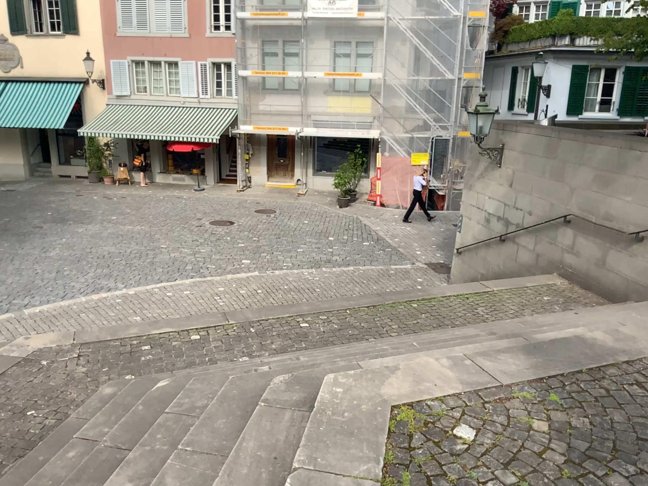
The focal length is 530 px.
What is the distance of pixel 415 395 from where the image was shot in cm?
258

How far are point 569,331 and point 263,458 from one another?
215 cm

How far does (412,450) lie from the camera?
219cm

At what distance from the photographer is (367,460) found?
2.09 meters

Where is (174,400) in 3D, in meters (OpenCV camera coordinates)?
(-0.89, 0.97, 3.31)

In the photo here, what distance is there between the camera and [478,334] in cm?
344

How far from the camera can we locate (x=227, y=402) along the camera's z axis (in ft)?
9.82

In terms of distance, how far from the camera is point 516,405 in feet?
8.34

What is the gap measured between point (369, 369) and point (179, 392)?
1.33 m

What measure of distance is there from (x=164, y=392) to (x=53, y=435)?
0.91 meters

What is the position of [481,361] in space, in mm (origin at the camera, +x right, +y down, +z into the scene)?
(882, 645, 2898)

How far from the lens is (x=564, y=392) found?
265 cm

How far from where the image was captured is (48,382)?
4.85 meters

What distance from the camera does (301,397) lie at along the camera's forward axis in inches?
108

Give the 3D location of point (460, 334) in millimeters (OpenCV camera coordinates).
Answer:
(942, 602, 3537)
